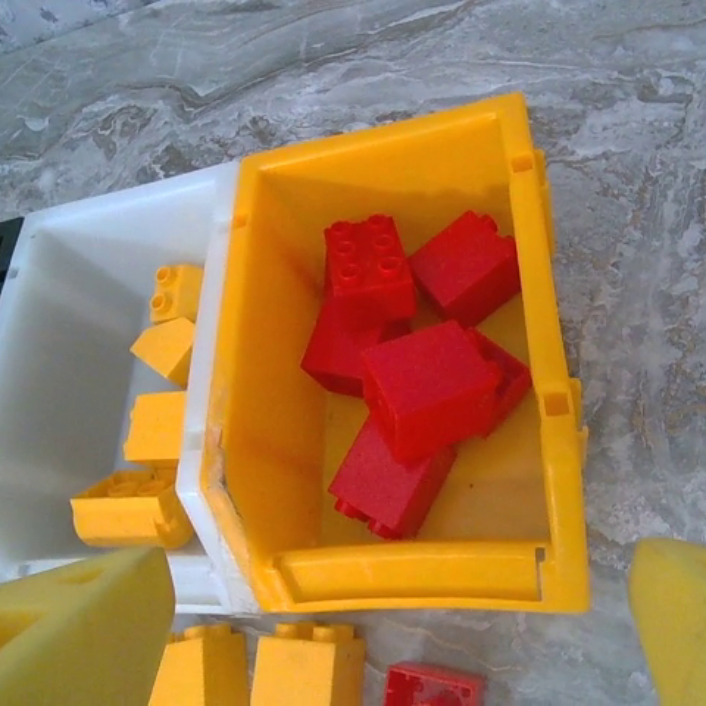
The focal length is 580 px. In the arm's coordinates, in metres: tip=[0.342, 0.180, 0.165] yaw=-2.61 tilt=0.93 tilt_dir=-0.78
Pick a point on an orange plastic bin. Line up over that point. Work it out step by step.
Orange plastic bin: pixel (499, 543)
Spot straight below the gripper: (513, 598)
Gap right in the picture: about -0.002 m
Gap up in the picture: about 0.017 m
Picture right, in the arm's axes = (cos(yaw), sin(yaw)) = (cos(-2.61), sin(-2.61)) = (-0.862, -0.507)
Picture up, in the arm's axes = (-sin(yaw), cos(yaw)) = (0.507, -0.862)
Move = gap right * picture right + gap up * picture up = -0.002 * (-0.862, -0.507) + 0.017 * (0.507, -0.862) = (0.010, -0.014) m
Goal = tip + move = (0.342, 0.180) + (0.010, -0.014) = (0.352, 0.166) m
Distance to move = sqrt(0.010^2 + (-0.014)^2) = 0.017 m
Lined up before moving (within 0.02 m)? 0.017 < 0.02, so yes
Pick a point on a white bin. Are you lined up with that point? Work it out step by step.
White bin: pixel (58, 386)
Spot straight below the gripper: (513, 598)
Gap right in the picture: about -0.203 m
Gap up in the picture: about 0.099 m
Picture right, in the arm's axes = (cos(yaw), sin(yaw)) = (cos(-2.61), sin(-2.61)) = (-0.862, -0.507)
Picture up, in the arm's axes = (-sin(yaw), cos(yaw)) = (0.507, -0.862)
Move = gap right * picture right + gap up * picture up = -0.203 * (-0.862, -0.507) + 0.099 * (0.507, -0.862) = (0.225, 0.018) m
Goal = tip + move = (0.342, 0.180) + (0.225, 0.018) = (0.567, 0.198) m
Distance to move = sqrt(0.225^2 + 0.018^2) = 0.226 m
Lined up (within 0.02 m)? 0.226 >= 0.02, so no
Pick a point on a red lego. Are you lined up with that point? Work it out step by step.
Red lego: pixel (466, 271)
Spot straight below the gripper: (513, 598)
Gap right in the picture: about -0.006 m
Gap up in the picture: about 0.128 m
Picture right, in the arm's axes = (cos(yaw), sin(yaw)) = (cos(-2.61), sin(-2.61)) = (-0.862, -0.507)
Picture up, in the arm's axes = (-sin(yaw), cos(yaw)) = (0.507, -0.862)
Move = gap right * picture right + gap up * picture up = -0.006 * (-0.862, -0.507) + 0.128 * (0.507, -0.862) = (0.070, -0.107) m
Goal = tip + move = (0.342, 0.180) + (0.070, -0.107) = (0.412, 0.073) m
Distance to move = sqrt(0.070^2 + (-0.107)^2) = 0.128 m
Lined up (within 0.02 m)? 0.128 >= 0.02, so no
